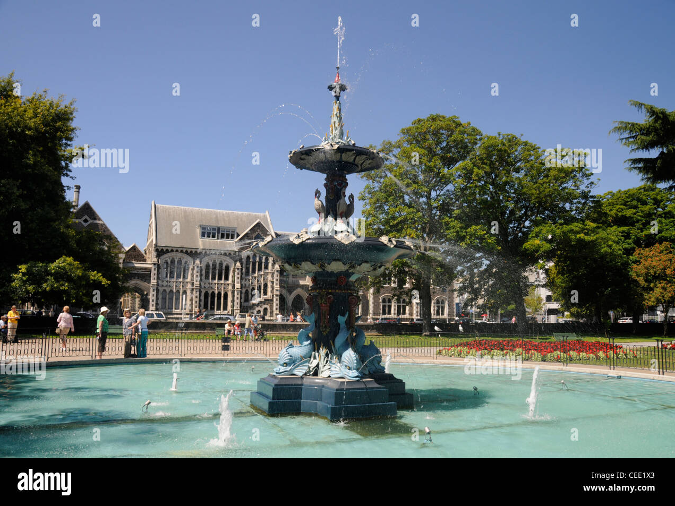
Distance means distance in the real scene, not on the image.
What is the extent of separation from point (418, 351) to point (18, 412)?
715 inches

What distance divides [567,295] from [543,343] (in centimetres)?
2895

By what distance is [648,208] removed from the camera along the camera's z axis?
45.1 m

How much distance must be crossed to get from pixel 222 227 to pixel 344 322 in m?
57.0

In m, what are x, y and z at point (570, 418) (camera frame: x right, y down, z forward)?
(4.35, 3.09, 8.95)

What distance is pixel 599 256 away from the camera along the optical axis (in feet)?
127

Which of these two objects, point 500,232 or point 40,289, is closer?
point 40,289

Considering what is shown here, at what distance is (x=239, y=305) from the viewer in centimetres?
6290

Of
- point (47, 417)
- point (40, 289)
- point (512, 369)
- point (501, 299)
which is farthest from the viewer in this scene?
point (501, 299)

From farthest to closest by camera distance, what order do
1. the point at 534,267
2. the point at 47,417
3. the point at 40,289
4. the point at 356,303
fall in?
the point at 534,267 > the point at 40,289 > the point at 356,303 > the point at 47,417

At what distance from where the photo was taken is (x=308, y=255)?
9444mm

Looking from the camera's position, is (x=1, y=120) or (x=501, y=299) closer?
(x=1, y=120)

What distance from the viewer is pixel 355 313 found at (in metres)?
10.1

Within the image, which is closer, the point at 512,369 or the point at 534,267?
the point at 512,369

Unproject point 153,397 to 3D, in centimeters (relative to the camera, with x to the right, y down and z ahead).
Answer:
(-391, 308, 1017)

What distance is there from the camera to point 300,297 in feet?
217

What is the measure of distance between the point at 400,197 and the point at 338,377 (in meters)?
30.7

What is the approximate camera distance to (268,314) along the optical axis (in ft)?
198

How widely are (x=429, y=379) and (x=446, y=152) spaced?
28210mm

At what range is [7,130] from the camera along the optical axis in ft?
91.9

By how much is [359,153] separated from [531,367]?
458 inches

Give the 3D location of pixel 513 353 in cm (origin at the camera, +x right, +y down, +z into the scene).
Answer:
(734, 419, 2001)

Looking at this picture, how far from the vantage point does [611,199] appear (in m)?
47.8
